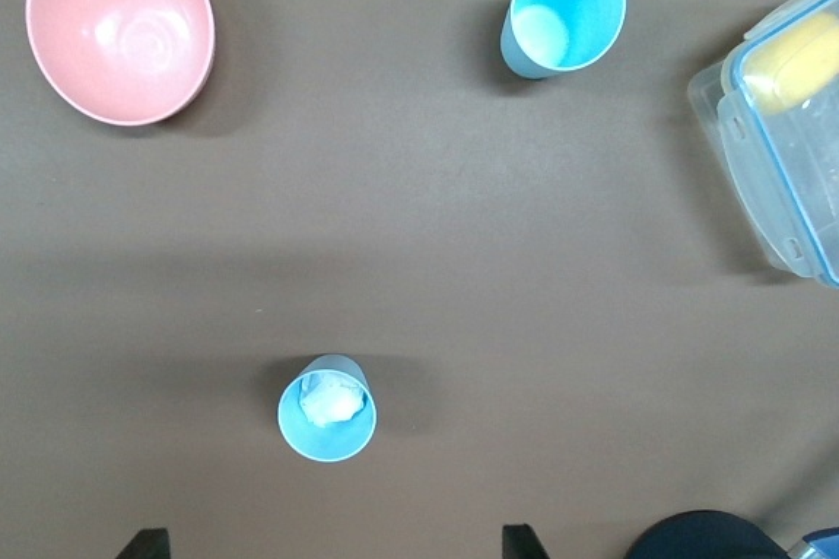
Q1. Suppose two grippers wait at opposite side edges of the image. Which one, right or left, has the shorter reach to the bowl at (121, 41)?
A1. left

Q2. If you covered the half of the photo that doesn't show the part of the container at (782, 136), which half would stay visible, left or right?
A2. right

